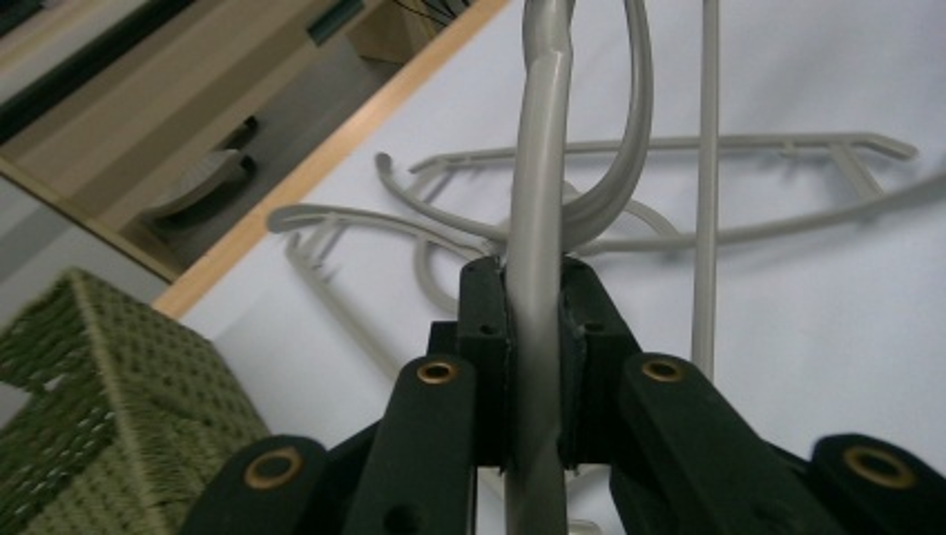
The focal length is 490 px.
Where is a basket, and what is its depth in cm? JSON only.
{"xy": [137, 417], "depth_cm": 22.0}
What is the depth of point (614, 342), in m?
0.074
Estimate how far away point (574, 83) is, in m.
0.435
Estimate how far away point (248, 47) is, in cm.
132.9
